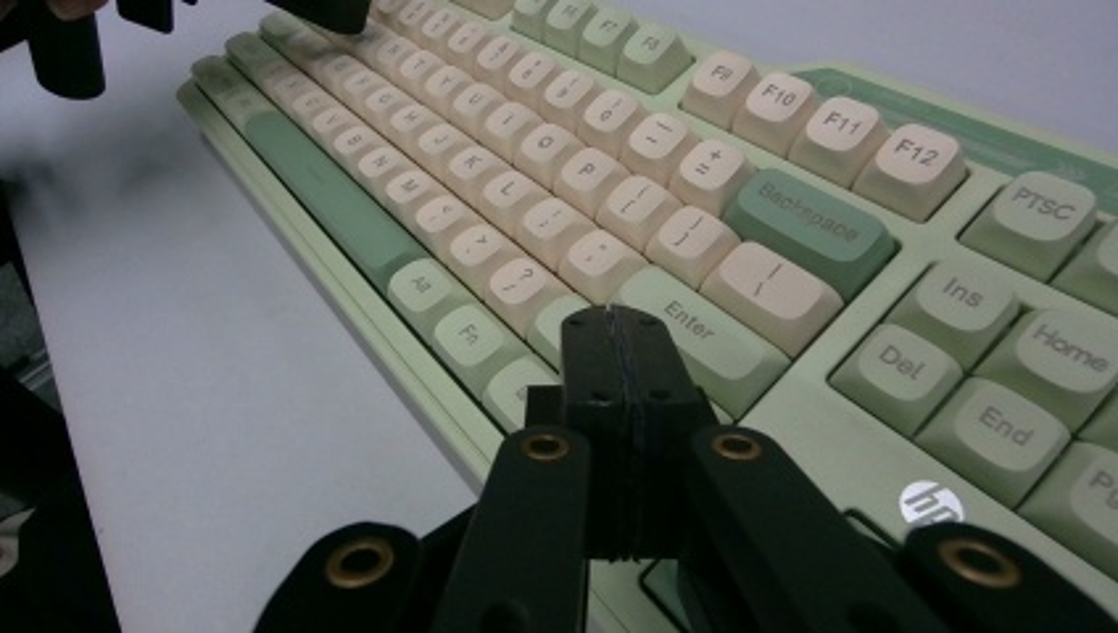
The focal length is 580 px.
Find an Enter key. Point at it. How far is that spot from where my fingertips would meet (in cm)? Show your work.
Where the fingertips would meet: pixel (603, 349), depth ≈ 11.2 cm
Enter key: pixel (692, 328), depth ≈ 12.8 cm
Ahead = object depth - fingertip depth = 12.8 - 11.2 = 1.6 cm
Right of the fingertips ≈ 2.1 cm
Down from the fingertips ≈ -0.4 cm
Straight-line distance = √(ahead² + right² + down²) = √(1.6² + 2.1² + (-0.4)²) = 2.7 cm
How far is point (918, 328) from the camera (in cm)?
11.6
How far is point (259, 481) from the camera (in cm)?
16.5
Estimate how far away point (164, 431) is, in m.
0.183
